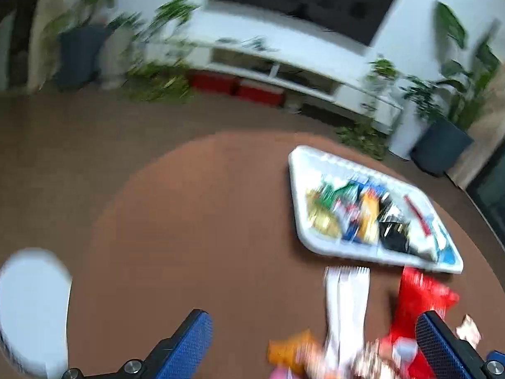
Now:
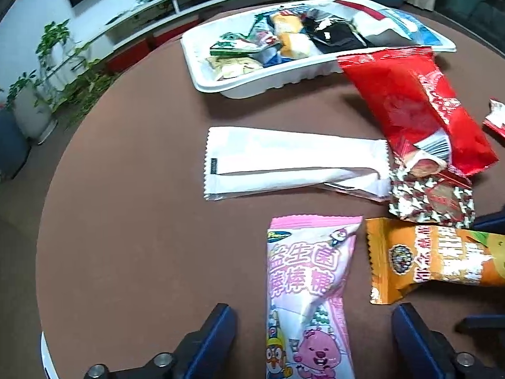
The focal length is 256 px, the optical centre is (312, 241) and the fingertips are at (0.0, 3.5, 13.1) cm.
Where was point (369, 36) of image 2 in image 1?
[413, 245]
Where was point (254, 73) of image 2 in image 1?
[336, 242]
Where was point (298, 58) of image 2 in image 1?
[365, 243]
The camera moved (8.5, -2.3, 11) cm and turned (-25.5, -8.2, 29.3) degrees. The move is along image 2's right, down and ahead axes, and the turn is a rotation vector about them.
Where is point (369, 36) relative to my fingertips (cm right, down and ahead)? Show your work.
In image 1: (413, 245)
Lens distortion: too large to triangulate
Estimated depth ≈ 18.0 cm
Right of the camera ≈ 5.4 cm
Down from the camera ≈ -19.4 cm
Offset = (right, down, depth) - fingertips = (5.4, -19.4, 18.0) - (0.0, 3.5, 13.1) = (5.4, -22.9, 4.9) cm
If I closed now, would that point be between the fingertips? no
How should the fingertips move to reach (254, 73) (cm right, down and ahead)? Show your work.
In image 1: (336, 242)
Lens distortion: too large to triangulate
Estimated depth ≈ 15.7 cm
Right of the camera ≈ -4.4 cm
Down from the camera ≈ -12.6 cm
Offset = (right, down, depth) - fingertips = (-4.4, -12.6, 15.7) - (0.0, 3.5, 13.1) = (-4.4, -16.1, 2.6) cm
If I closed now, would that point be between the fingertips? no
